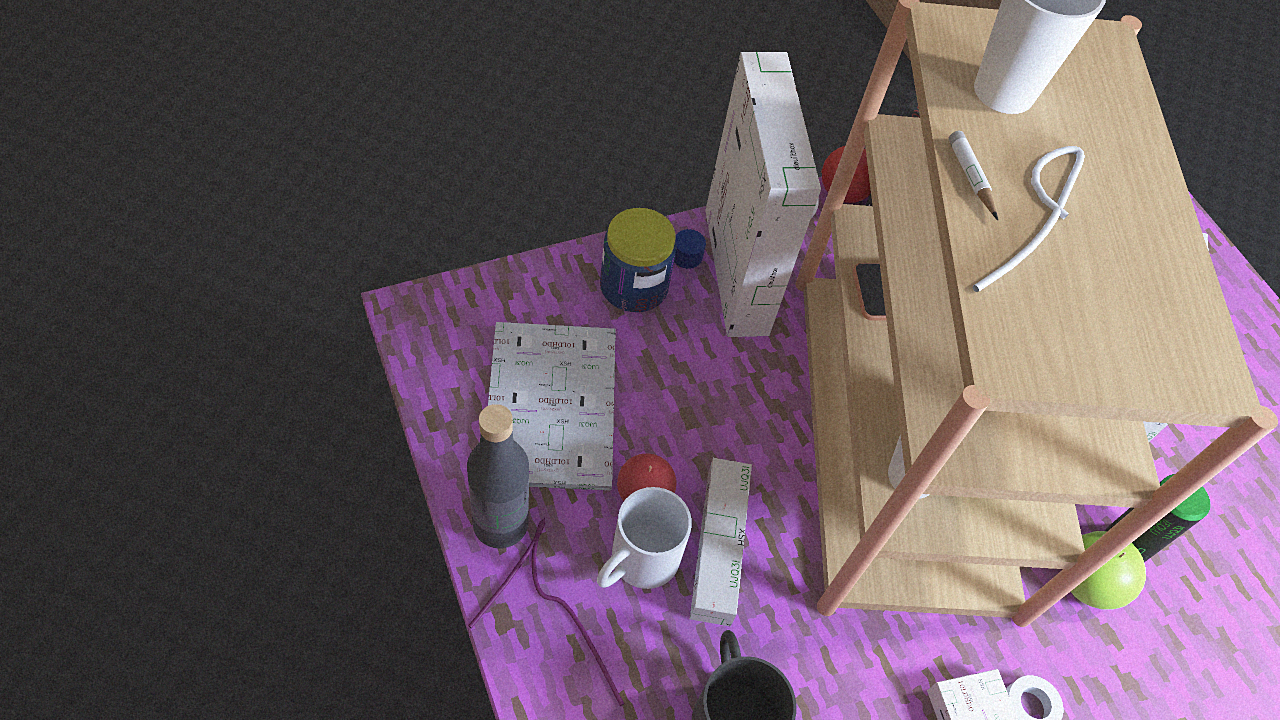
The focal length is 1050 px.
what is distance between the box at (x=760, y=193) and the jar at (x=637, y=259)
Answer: about 18 cm
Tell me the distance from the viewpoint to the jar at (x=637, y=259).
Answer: about 122 cm
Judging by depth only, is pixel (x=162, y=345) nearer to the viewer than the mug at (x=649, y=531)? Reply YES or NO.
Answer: NO
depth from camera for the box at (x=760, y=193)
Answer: about 111 cm
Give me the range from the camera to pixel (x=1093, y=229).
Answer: about 85 cm
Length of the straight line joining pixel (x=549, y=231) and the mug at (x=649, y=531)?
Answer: about 115 cm
